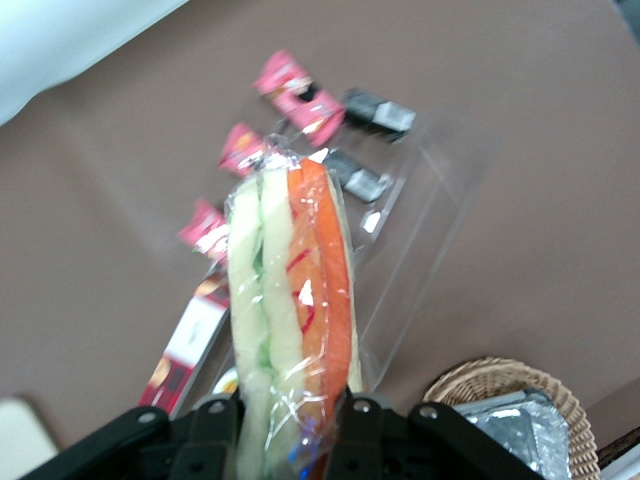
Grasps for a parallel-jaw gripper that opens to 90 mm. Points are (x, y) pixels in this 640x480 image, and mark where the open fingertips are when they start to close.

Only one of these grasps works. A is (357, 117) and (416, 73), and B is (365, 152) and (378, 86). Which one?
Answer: B

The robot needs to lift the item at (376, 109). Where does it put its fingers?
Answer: [[341, 100], [407, 140]]

